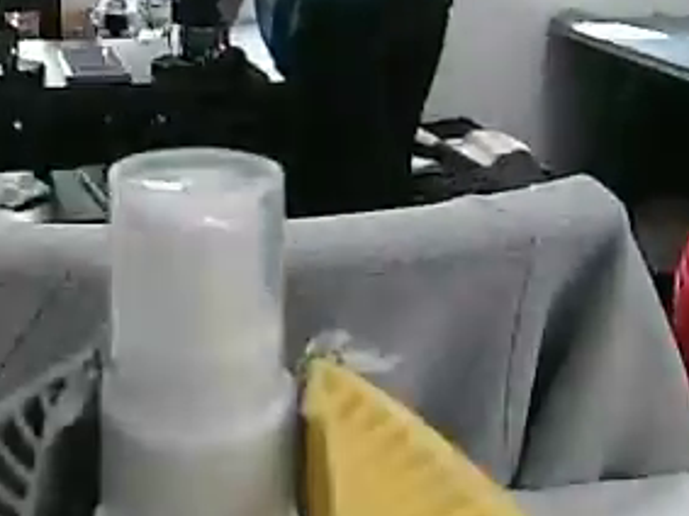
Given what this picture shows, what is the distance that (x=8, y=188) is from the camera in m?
1.341

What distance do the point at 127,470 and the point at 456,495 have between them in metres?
0.042

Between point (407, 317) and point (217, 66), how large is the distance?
860mm

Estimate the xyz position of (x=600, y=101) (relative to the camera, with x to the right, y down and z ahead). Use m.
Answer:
(0.542, -0.337, 2.395)

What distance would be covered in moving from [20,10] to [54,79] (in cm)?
9.5

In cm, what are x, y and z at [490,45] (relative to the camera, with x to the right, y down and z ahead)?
(30.5, -44.6, 231.2)

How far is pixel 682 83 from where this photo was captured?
7.106ft

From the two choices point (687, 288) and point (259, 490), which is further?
point (687, 288)

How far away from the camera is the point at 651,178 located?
7.454 feet

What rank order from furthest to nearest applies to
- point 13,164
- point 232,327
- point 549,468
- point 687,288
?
1. point 687,288
2. point 13,164
3. point 549,468
4. point 232,327

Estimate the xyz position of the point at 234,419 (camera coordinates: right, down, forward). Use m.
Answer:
(-0.011, 0.017, 0.116)

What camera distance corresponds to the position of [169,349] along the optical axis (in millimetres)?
116

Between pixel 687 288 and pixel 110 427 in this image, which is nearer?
pixel 110 427

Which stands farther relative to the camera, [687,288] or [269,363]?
[687,288]

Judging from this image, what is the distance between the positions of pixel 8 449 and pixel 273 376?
0.031 meters

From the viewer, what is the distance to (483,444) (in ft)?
2.029

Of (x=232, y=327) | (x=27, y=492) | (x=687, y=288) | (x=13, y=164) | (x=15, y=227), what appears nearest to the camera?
(x=27, y=492)

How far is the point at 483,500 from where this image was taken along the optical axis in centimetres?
9.3

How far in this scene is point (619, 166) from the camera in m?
2.384

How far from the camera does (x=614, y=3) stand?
232.0cm

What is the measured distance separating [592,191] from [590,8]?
182.5 centimetres

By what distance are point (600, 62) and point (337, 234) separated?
193.5 cm

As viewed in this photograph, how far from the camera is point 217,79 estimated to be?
1.357 m
